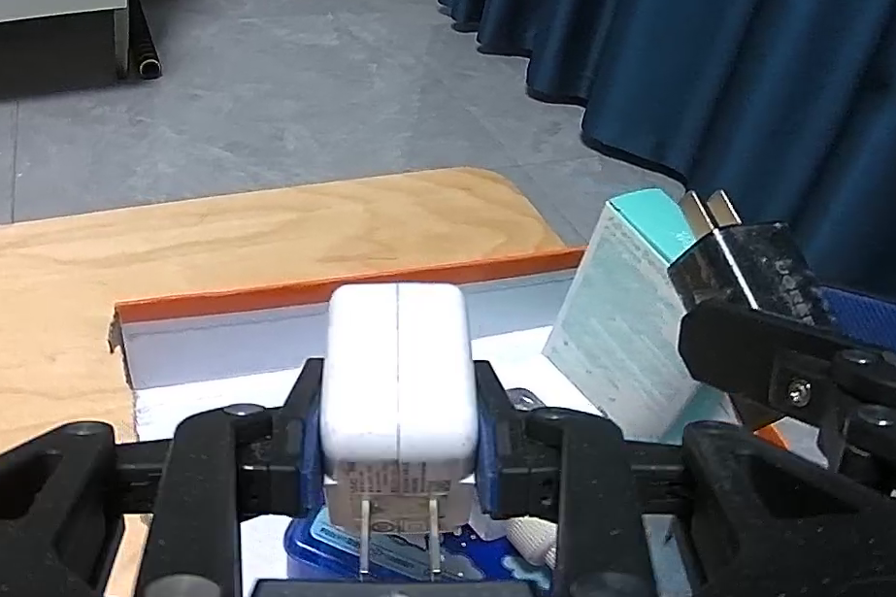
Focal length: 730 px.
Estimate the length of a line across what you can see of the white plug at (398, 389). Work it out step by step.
Physical size ≈ 4.9 cm
Edges: (398, 283), (398, 533)
Size in pixels = 533 - 283 = 250 px
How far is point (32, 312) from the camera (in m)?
0.286
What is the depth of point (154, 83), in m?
1.180
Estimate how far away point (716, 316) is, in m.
0.150
